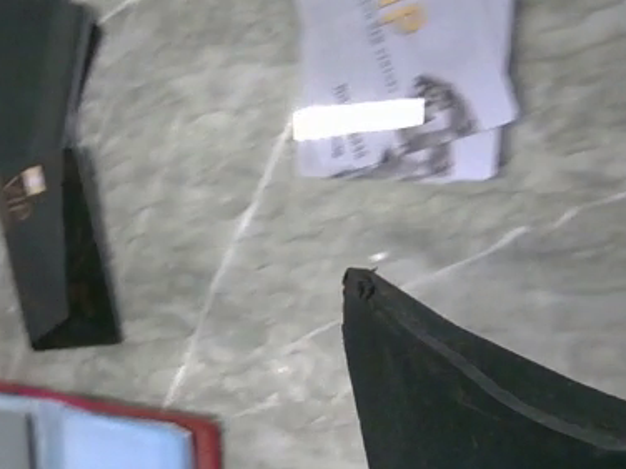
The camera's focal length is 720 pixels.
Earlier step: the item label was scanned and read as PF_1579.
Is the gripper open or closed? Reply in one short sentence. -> I can't tell for sure from this view whether the gripper is open or closed.
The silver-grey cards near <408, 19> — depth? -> The depth is 233 millimeters.
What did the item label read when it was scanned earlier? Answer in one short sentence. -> The label read PF_1579.
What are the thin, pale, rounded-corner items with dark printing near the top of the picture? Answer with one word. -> Cards
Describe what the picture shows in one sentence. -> A grey marble-patterned surface holds a couple of pale printed cards, a black item on the left and a red-edged light blue object at the bottom left, with a dark pointed shape reaching in from the bottom right.
